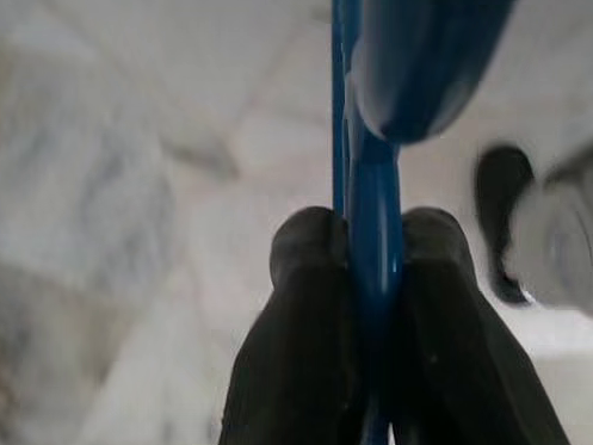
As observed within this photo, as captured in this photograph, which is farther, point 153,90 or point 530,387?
point 153,90

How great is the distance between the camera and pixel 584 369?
59.4cm

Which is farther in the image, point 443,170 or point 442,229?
point 443,170

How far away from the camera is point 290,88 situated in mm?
611

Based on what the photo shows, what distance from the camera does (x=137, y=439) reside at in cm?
77.8

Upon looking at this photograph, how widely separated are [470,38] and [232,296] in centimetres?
64.9

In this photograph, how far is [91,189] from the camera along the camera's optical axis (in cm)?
71.5

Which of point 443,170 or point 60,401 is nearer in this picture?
point 443,170

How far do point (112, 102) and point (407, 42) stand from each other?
0.69 metres

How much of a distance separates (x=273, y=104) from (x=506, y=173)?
0.974ft

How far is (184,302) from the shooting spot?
70.8 centimetres

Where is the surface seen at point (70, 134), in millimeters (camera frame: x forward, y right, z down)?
(706, -317, -125)

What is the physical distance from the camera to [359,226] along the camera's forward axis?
7.5cm

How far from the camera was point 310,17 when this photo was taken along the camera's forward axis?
1.926 feet

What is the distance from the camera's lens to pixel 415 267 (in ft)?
0.24

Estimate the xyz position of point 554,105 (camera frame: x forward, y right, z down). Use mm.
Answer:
(535, 295, -134)

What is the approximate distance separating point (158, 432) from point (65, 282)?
26.9 cm

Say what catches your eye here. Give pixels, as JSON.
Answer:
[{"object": "blue hanger", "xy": [374, 190]}]
